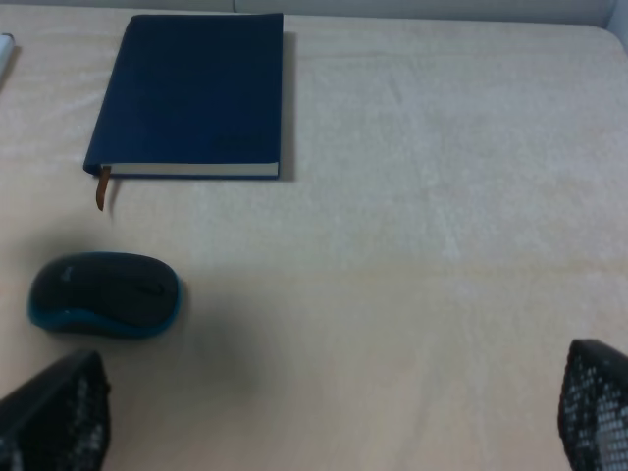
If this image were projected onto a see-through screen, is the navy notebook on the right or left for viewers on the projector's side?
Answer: left
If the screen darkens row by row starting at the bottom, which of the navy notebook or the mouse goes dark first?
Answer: the mouse
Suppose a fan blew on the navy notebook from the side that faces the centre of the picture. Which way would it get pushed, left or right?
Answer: left
